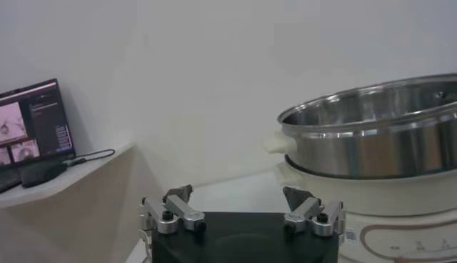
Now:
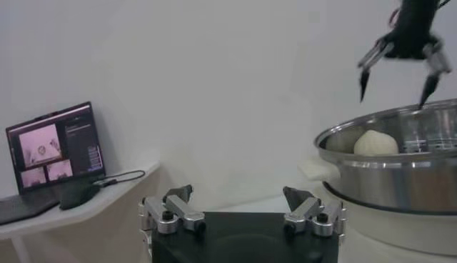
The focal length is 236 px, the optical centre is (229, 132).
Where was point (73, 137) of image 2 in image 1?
[39, 116]
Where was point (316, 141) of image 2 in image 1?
[280, 118]
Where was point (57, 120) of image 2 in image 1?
[20, 98]
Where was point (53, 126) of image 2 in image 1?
[16, 104]
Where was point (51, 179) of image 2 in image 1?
[16, 159]
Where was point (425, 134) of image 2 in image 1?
[381, 112]
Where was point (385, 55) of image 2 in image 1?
moved
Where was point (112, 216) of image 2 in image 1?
[84, 197]
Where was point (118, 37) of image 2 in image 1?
[86, 10]
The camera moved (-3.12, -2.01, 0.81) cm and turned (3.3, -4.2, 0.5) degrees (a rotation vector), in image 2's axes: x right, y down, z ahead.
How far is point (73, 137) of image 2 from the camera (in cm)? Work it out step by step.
In image 1: (39, 116)
Lens distortion: small
Corrected for the turn = (39, 116) rotated by (-3.3, 4.2, -0.5) degrees = (66, 132)
Shift in x = 66 - 73 = -7 px, too small to triangulate
Depth by eye ≈ 80.9 cm
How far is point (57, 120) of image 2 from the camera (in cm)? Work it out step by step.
In image 1: (20, 98)
Lens distortion: small
Corrected for the turn = (20, 98) rotated by (-3.3, 4.2, -0.5) degrees = (50, 115)
Shift in x = 50 - 57 = -7 px, too small to triangulate
Depth by eye ≈ 81.9 cm
